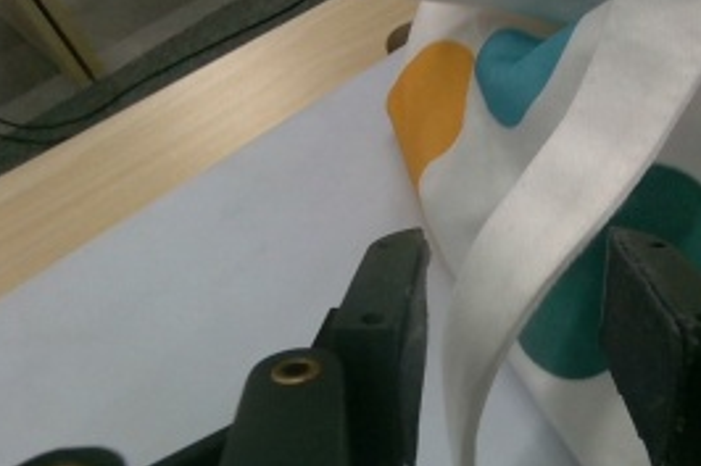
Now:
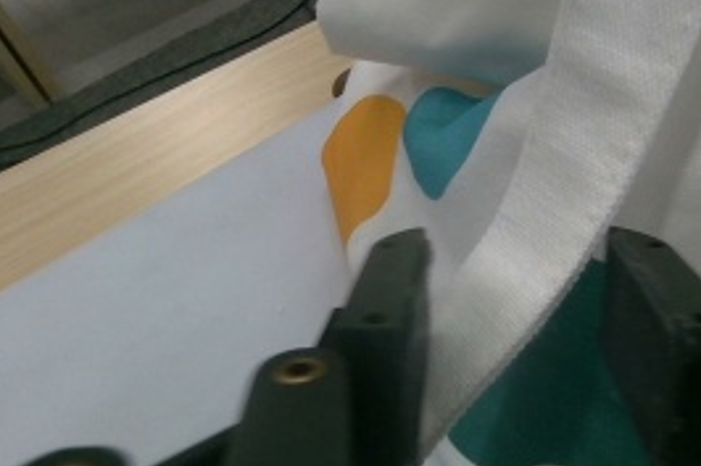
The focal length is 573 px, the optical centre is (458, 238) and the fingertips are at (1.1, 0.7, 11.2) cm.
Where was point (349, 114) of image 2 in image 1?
[414, 62]
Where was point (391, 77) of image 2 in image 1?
[457, 23]
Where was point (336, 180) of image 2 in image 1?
[402, 124]
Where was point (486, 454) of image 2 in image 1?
[559, 361]
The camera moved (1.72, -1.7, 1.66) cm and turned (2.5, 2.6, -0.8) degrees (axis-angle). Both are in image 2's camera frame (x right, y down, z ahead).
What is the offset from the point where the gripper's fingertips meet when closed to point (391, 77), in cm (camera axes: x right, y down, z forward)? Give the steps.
In image 1: (457, 23)
Lens distortion: small
With the camera's turn undone = (457, 23) rotated by (-2.5, -2.6, 0.8) degrees = (434, 51)
Shift in x = 434 − 391 = 43 px
Pixels from centre = 434 − 458 = -24 px
Depth = (focal length × move right − pixels from centre × move ahead) / shift = (573 × 1.72 − (-24) × 1.66) / 43 = (985.56 − (-39.84)) / 43 = 1025.4 / 43 = 23.8 cm
Right of the camera = (x − centre x) × depth / focal length = (391 − 458) × 23.8 / 573 = -2.8 cm
Down from the camera = (y − centre y) × depth / focal length = (77 − 238) × 23.8 / 573 = -6.7 cm
From the fingertips = (right, down, depth) − fingertips = (-2.8, -6.7, 23.8) − (1.1, 0.7, 11.2) = (-3.9, -7.4, 12.6) cm
If I closed now, would that point be between the fingertips? no
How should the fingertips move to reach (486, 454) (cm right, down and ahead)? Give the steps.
In image 1: (559, 361)
Lens distortion: small
With the camera's turn undone = (559, 361) rotated by (-2.5, -2.6, 0.8) degrees = (531, 388)
Shift in y = 388 − 454 = -66 px
Pixels from centre = 388 − 238 = 150 px
Depth = (focal length × move down − pixels from centre × move ahead) / shift = (573 × (-1.7) − 150 × 1.66) / (-66) = (-974.1 − 249) / (-66) = -1223.1 / (-66) = 18.5 cm
Right of the camera = (x − centre x) × depth / focal length = (486 − 458) × 18.5 / 573 = 0.9 cm
Down from the camera = (y − centre y) × depth / focal length = (454 − 238) × 18.5 / 573 = 7.0 cm
From the fingertips = (right, down, depth) − fingertips = (0.9, 7.0, 18.5) − (1.1, 0.7, 11.2) = (-0.2, 6.3, 7.3) cm
If I closed now, would that point be between the fingertips? no
